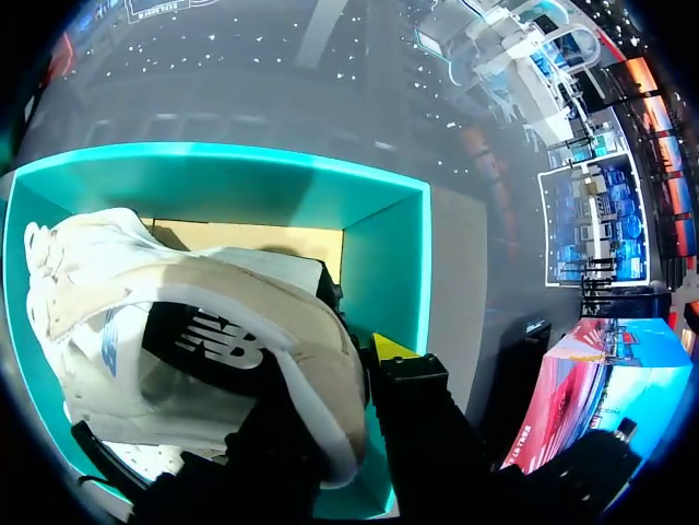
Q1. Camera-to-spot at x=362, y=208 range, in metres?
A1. Roughly 0.173 metres.

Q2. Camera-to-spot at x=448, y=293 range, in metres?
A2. I'd estimate 0.327 metres.

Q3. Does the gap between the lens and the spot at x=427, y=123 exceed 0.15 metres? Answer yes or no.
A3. yes

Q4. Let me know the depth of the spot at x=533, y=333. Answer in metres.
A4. It's roughly 0.478 metres from the lens.

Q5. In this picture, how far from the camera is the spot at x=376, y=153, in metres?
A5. That's 0.289 metres.

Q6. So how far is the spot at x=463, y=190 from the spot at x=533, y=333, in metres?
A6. Roughly 0.474 metres in a straight line.

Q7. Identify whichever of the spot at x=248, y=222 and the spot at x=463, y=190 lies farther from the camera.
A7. The spot at x=463, y=190 is the more distant one.

